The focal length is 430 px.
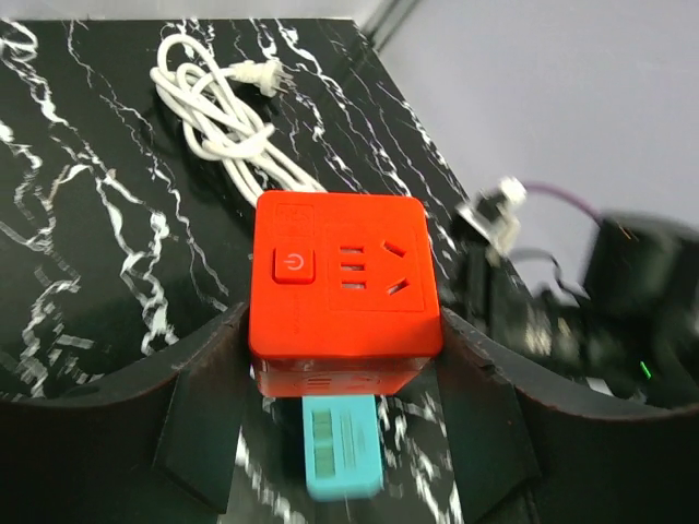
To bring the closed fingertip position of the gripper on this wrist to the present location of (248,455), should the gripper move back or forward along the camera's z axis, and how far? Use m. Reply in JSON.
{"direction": "forward", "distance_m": 0.133}

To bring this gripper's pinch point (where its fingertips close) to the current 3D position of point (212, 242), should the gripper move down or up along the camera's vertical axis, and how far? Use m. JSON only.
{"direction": "up", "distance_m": 0.037}

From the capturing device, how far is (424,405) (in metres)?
0.373

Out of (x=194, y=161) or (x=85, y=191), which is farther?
(x=194, y=161)

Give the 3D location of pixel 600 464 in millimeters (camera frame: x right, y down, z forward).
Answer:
(32, 25, 54)

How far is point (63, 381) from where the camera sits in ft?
0.802

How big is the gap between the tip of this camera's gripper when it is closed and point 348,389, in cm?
2.8

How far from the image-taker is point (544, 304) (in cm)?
29.8

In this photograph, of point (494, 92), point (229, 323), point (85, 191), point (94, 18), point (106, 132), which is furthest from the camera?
point (494, 92)

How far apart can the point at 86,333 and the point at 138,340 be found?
0.029m

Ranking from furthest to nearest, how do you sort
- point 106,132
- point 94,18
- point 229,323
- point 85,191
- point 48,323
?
point 94,18 → point 106,132 → point 85,191 → point 48,323 → point 229,323

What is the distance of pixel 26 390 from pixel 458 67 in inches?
21.03

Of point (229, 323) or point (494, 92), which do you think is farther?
point (494, 92)

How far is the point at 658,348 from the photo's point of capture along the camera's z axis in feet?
0.838

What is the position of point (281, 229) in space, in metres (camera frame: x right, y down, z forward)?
(-0.022, -0.011, 0.133)

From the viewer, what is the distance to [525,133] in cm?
50.3

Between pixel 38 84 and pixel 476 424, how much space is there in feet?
1.194

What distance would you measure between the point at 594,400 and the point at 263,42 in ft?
1.535

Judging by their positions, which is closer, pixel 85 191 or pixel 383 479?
pixel 85 191

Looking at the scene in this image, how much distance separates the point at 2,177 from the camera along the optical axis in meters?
0.267

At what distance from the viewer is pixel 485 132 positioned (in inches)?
21.01

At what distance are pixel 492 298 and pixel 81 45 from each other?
36.6 cm

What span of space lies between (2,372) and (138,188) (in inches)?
5.71

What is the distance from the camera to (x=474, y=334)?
116mm

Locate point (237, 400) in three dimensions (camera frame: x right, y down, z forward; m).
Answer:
(-0.033, 0.039, 0.124)

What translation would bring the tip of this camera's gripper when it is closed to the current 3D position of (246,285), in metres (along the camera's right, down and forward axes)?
(-0.079, -0.004, 0.179)

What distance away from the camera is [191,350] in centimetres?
10.0
